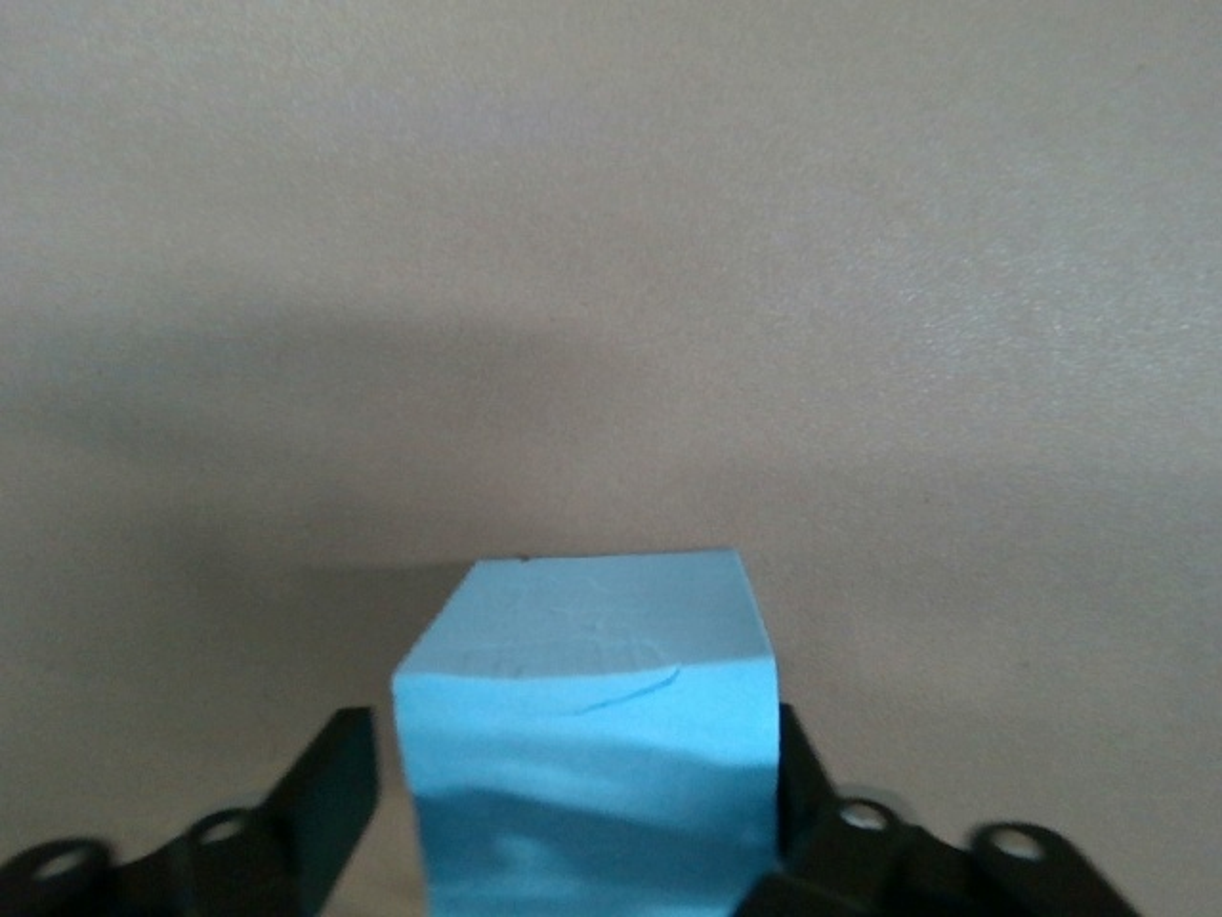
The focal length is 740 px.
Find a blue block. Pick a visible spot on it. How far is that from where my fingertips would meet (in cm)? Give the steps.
Where the fingertips would meet: pixel (567, 730), depth: about 16.4 cm
Blue block: pixel (587, 698), depth: about 11.8 cm
Ahead = object depth - fingertip depth = 11.8 - 16.4 = -4.6 cm
Right of the fingertips: about 0.6 cm
Down from the fingertips: about -2.2 cm
Straight-line distance = sqrt(ahead^2 + right^2 + down^2) = sqrt((-4.6)^2 + 0.6^2 + (-2.2)^2) = 5.1 cm
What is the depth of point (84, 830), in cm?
19.1
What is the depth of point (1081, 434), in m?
0.165
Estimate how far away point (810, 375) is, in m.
0.165
